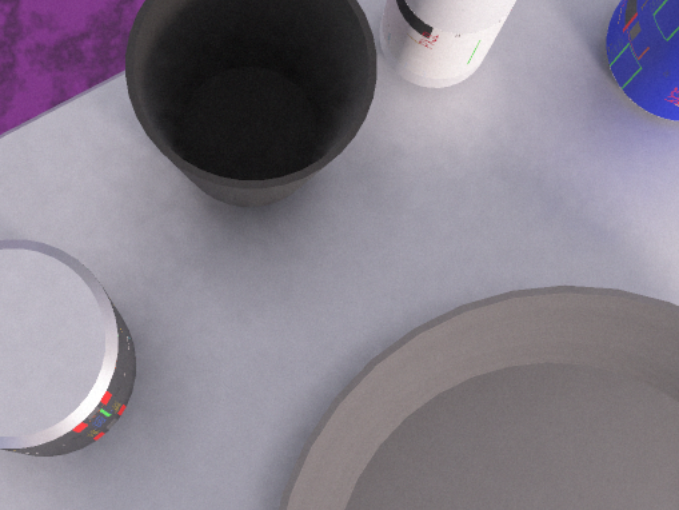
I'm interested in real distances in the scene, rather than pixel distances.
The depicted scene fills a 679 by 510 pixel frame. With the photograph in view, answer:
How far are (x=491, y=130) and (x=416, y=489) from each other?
0.156 m

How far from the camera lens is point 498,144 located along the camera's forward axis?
690 mm

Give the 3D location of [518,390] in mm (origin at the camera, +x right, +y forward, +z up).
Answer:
(74, 671, -56)

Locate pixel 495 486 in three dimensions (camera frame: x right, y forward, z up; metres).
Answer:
(0.064, 0.664, -0.095)

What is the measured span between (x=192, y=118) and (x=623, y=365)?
0.208 meters

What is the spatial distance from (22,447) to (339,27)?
195mm

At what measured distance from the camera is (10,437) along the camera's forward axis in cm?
55.0

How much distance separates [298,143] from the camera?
0.681 metres

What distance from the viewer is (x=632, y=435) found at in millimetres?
671

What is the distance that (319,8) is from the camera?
1.988 ft

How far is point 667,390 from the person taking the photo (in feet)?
2.206

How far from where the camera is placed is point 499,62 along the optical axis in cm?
69.6

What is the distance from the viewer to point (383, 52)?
27.26 inches
